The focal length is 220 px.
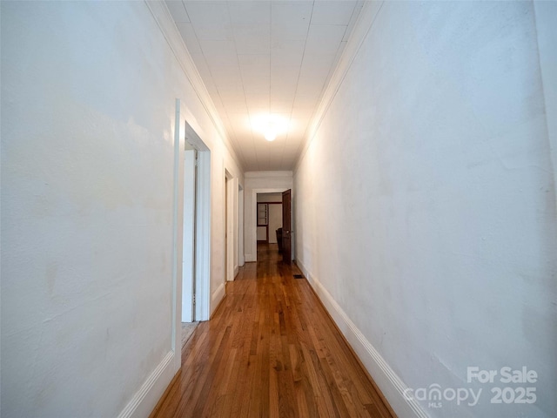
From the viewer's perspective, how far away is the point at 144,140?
1.30 metres

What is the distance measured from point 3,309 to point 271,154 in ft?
15.4

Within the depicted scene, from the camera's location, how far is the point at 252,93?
259cm

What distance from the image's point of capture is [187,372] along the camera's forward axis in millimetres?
1702

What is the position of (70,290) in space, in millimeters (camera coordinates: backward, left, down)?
(-801, 742, 290)

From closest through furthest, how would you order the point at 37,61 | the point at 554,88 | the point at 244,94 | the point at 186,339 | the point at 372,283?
the point at 554,88 < the point at 37,61 < the point at 372,283 < the point at 186,339 < the point at 244,94

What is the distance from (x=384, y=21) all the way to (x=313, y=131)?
2.12m

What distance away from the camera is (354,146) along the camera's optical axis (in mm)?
1869

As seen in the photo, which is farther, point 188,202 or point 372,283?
point 188,202

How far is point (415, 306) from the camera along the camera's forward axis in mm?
1108

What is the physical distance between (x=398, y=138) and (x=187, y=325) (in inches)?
105

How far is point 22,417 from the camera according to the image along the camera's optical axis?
65 centimetres

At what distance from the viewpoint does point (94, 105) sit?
3.00 feet

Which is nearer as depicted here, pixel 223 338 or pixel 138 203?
pixel 138 203

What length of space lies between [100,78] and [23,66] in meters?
0.33

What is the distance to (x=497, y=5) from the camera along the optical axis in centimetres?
70

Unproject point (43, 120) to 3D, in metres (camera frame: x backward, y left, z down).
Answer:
(-0.71, 0.74, -0.28)

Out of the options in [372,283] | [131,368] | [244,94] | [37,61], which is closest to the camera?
[37,61]

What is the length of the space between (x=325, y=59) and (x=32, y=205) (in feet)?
7.38

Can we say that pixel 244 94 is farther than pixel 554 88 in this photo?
Yes

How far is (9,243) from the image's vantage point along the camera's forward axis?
61cm

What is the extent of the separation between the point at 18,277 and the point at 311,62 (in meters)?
2.36

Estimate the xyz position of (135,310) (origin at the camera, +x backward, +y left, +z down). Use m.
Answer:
(-1.19, 0.76, 0.54)
